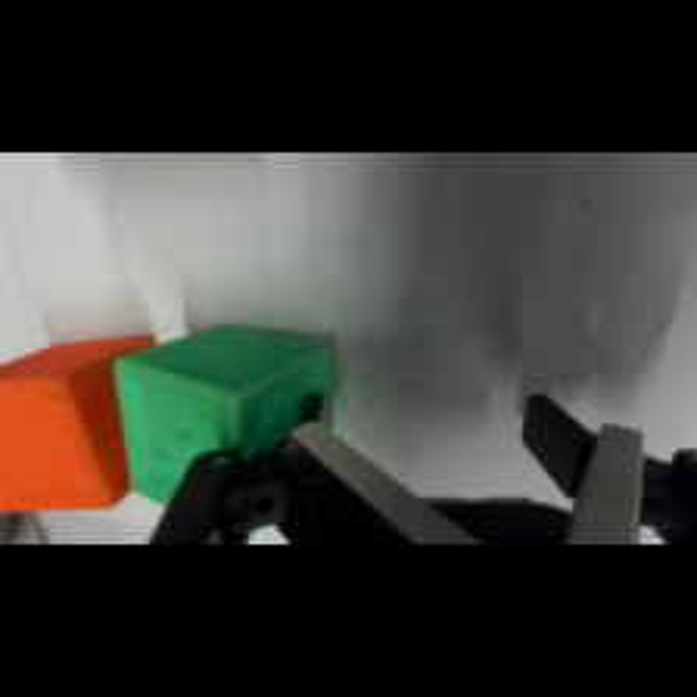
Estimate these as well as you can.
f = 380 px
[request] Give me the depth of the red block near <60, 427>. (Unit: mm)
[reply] 132 mm.
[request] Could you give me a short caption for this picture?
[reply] Open gripper beside two colourful blocks
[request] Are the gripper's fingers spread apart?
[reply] Yes, they're wide open.
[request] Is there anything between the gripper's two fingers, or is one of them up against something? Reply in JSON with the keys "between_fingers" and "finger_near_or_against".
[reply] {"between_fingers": null, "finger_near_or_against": "green block"}
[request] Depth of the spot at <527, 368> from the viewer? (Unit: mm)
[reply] 157 mm.
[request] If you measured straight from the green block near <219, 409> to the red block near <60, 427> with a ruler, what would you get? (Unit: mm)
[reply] 69 mm.
